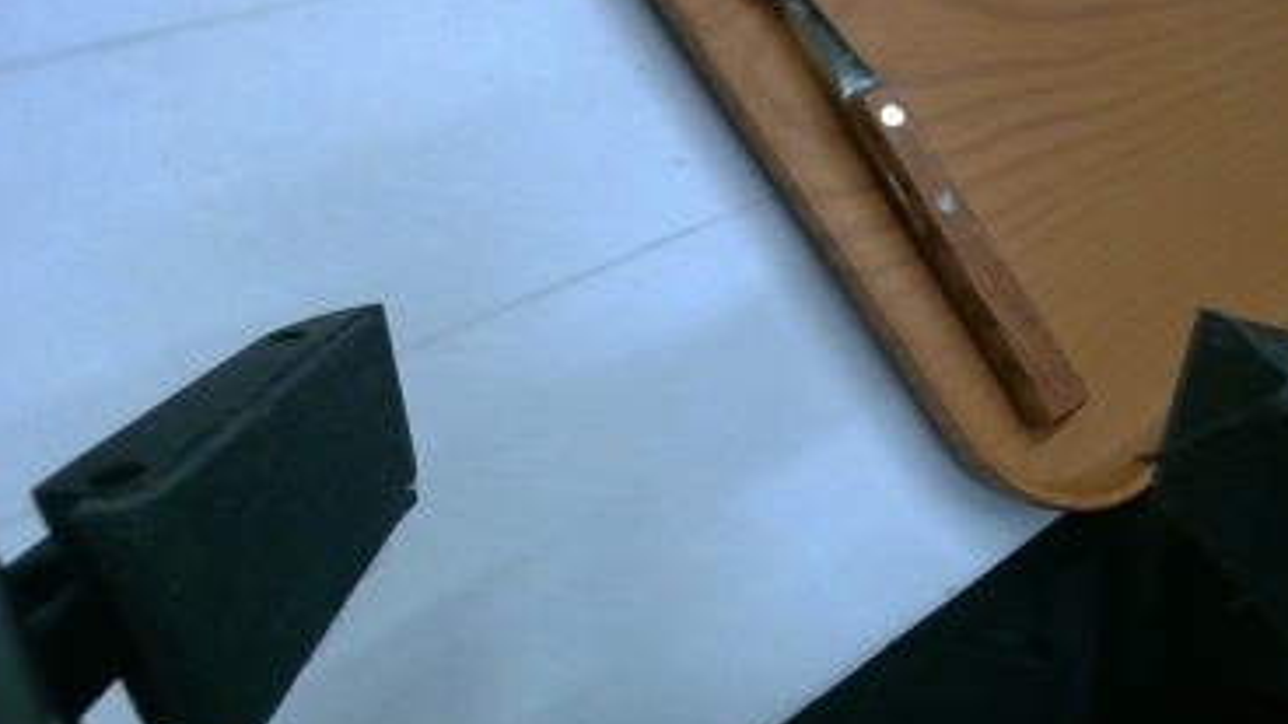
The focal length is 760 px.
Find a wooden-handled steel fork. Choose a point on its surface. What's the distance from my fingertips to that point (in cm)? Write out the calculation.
Where the fingertips would meet: at (765, 373), depth ≈ 10.8 cm
Wooden-handled steel fork: at (1044, 382), depth ≈ 18.8 cm
Ahead = object depth − fingertip depth = 18.8 − 10.8 = 8.0 cm
Right of the fingertips ≈ 7.3 cm
Down from the fingertips ≈ -0.1 cm
Straight-line distance = √(ahead² + right² + down²) = √(8.0² + 7.3² + (-0.1)²) = 10.8 cm
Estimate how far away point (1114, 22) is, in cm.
24.9
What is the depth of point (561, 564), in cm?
15.3
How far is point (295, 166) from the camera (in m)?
0.165
